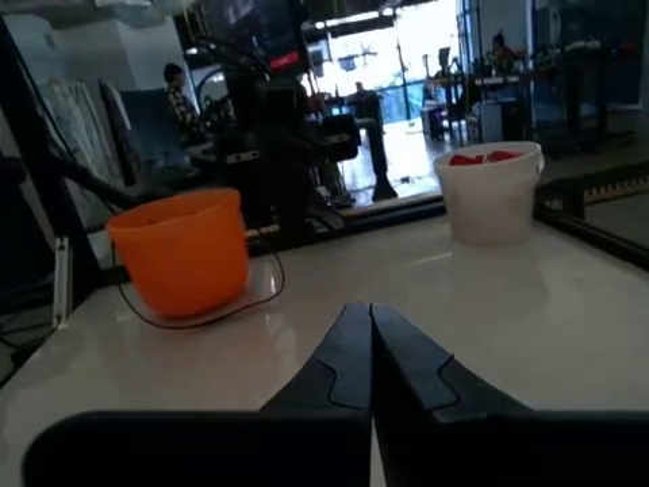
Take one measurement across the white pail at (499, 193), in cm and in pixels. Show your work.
Physical size ≈ 11.7 cm
Endpoints: (444, 197), (534, 191)
Apparent size = √((534 − 444)² + (197 − 191)²) = 90 px
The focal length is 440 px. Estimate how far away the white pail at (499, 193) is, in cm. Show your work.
Depth = focal length × physical size / apparent size = 440 × 11.7 / 90 = 57.2 cm
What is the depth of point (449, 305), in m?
0.47
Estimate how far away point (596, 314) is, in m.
0.40
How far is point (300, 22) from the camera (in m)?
1.07
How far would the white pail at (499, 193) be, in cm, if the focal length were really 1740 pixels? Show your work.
Depth = focal length × physical size / apparent size = 1740 × 11.7 / 90 = 226.2 cm
